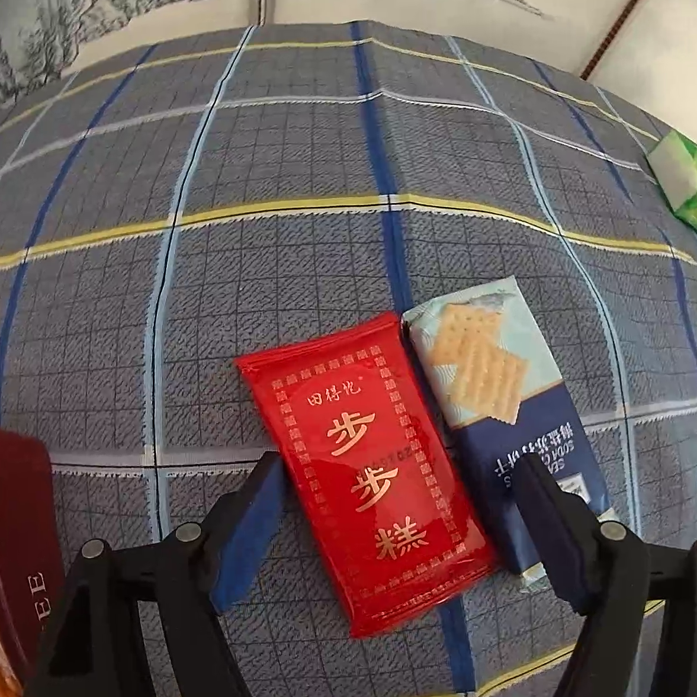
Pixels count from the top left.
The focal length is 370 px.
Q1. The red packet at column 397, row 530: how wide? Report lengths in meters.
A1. 0.050 m.

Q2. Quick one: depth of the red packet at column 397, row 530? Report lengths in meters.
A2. 0.110 m.

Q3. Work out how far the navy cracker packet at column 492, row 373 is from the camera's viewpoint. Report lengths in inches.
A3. 5.2 in.

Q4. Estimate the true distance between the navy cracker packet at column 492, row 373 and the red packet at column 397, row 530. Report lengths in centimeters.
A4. 6.6 cm.

